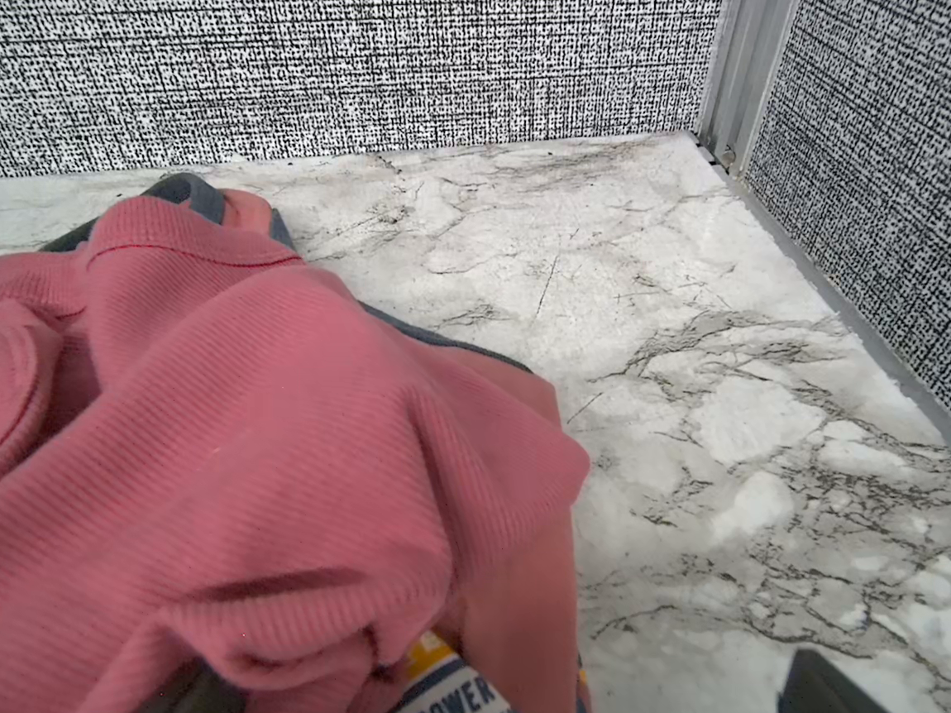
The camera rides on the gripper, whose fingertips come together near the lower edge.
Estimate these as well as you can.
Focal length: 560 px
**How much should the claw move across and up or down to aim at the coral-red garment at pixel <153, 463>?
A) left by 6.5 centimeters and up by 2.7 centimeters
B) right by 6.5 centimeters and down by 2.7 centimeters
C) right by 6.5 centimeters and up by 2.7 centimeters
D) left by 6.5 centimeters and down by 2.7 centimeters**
A)

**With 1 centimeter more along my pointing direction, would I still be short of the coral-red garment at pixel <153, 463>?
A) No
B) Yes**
B)

